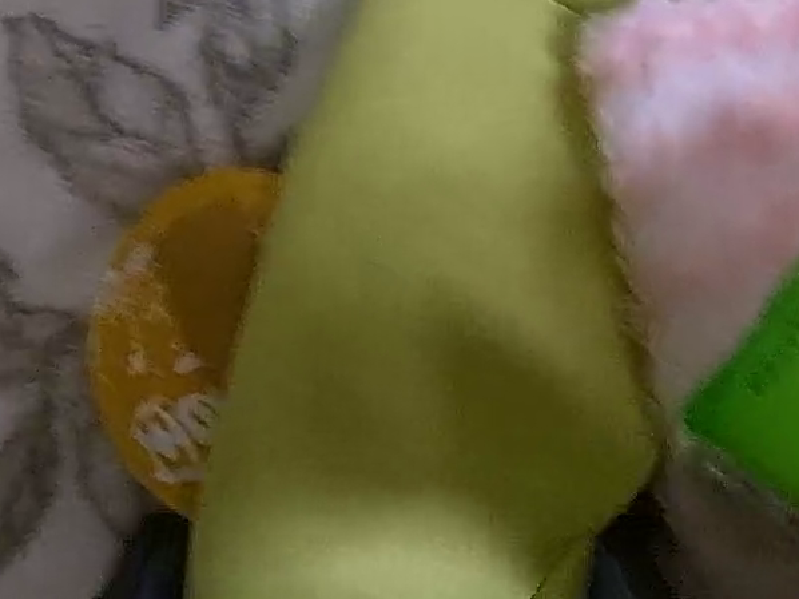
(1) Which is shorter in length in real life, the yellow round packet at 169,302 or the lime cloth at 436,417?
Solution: the yellow round packet
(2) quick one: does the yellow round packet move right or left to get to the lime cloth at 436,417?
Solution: right
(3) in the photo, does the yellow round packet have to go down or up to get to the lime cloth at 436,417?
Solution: down
